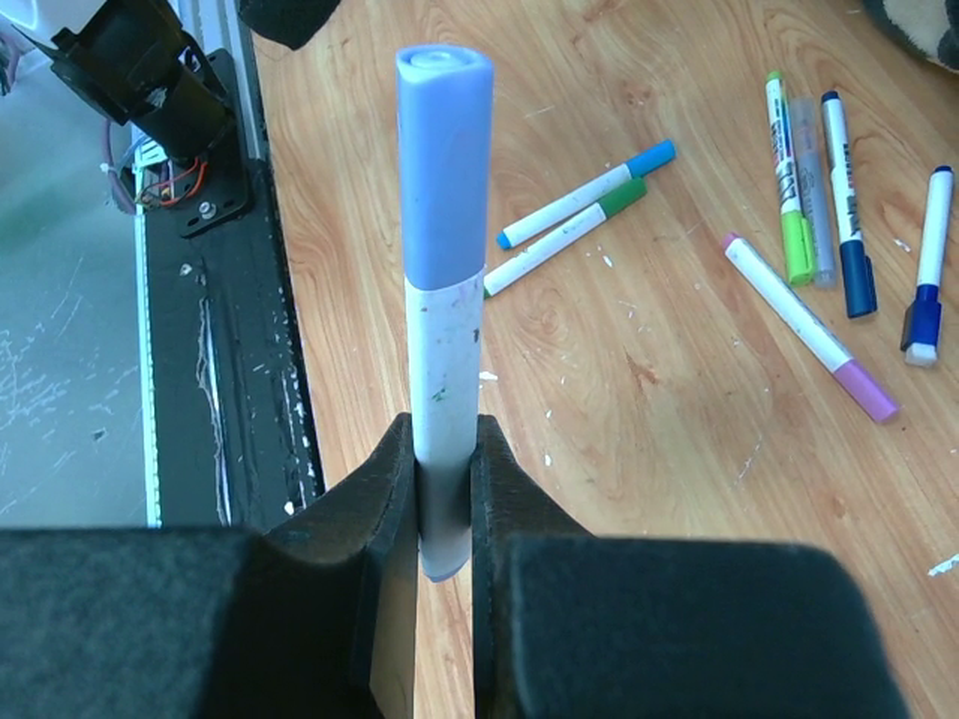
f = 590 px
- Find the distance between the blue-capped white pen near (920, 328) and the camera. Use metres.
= 0.276
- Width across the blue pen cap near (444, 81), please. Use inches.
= 0.5
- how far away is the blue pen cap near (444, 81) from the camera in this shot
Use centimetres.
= 6.8
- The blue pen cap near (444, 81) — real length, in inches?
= 1.2
